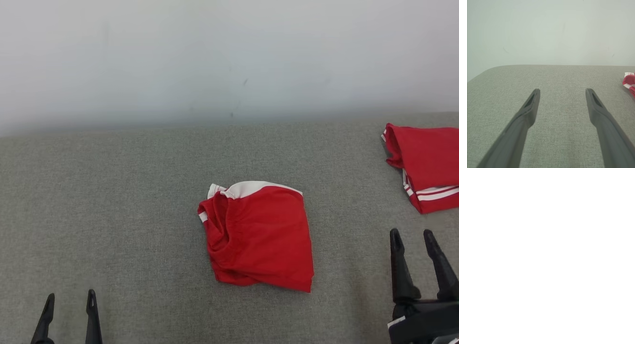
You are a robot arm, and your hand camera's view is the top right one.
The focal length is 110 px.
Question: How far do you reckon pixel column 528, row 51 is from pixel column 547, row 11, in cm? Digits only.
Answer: 21.4

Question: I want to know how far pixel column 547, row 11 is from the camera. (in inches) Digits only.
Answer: 21.3

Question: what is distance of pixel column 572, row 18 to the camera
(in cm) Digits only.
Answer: 54.2

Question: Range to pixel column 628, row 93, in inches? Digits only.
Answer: 10.4

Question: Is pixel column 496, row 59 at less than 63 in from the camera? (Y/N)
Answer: Y.

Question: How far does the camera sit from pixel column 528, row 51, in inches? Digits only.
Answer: 25.0

